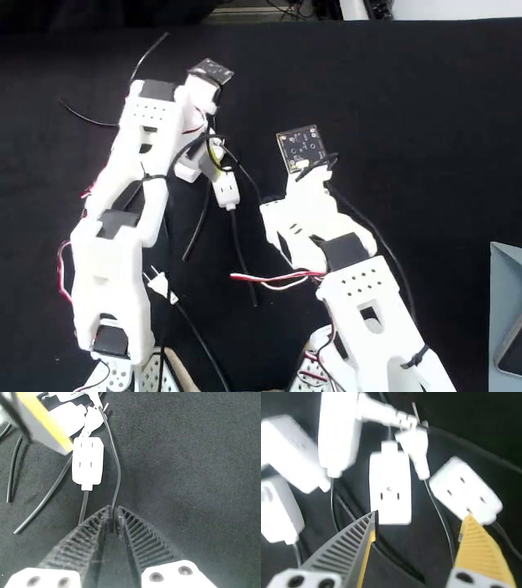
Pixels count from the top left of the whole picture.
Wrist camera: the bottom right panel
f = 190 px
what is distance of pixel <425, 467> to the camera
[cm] Approximately 13.8 cm.
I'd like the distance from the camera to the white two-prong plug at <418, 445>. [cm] Approximately 12.8 cm.
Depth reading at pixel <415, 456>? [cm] Approximately 13.2 cm.
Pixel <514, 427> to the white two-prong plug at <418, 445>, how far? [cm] Approximately 7.0 cm.
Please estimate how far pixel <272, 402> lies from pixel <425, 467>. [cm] Approximately 12.0 cm.
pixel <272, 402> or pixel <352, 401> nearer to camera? Pixel <352, 401>.
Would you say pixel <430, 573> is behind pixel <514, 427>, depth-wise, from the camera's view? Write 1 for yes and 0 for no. 1
